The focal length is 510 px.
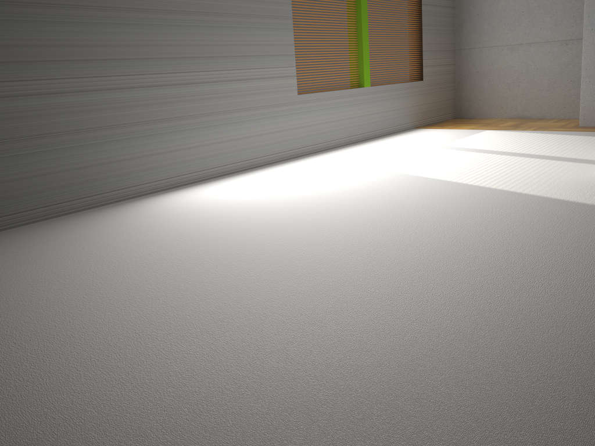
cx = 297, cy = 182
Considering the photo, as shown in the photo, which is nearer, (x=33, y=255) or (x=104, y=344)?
(x=104, y=344)

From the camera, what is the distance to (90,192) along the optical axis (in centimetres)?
383

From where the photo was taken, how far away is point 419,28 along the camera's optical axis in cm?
746

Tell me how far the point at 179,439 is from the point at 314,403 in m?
0.36

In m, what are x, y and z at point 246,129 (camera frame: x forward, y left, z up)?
(4.96, 0.49, 0.50)

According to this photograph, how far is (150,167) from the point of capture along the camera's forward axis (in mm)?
4201

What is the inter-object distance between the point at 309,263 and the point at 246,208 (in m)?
1.22

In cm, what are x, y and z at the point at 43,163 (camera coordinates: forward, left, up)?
(356, 176, 13)

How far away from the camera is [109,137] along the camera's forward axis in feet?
12.8

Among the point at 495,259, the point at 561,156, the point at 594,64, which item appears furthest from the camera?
the point at 594,64

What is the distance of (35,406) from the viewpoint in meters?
1.47

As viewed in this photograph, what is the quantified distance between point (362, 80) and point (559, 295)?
4776 millimetres

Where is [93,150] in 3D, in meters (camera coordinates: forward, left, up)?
(3.82, 1.52, 0.23)

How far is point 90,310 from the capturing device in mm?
2087

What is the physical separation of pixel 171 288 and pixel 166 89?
2.41 m

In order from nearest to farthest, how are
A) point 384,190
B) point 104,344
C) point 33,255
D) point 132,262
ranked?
point 104,344 < point 132,262 < point 33,255 < point 384,190

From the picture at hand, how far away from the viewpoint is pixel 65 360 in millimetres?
1710

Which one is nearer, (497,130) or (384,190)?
(384,190)

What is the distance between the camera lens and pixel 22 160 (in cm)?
345

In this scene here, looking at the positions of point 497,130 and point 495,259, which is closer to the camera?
point 495,259

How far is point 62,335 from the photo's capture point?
189 centimetres

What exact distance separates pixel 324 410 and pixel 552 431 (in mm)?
557

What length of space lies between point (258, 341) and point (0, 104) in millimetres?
2602
